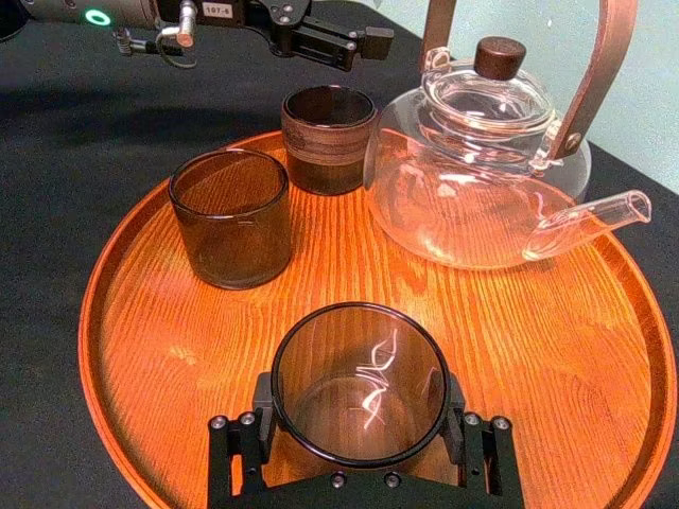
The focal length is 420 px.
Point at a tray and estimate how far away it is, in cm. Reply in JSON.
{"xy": [555, 345], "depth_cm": 23.5}
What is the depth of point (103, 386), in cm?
20.2
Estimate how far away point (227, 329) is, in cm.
23.3
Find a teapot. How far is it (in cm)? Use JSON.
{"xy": [477, 172], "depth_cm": 23.2}
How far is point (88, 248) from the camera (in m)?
0.279
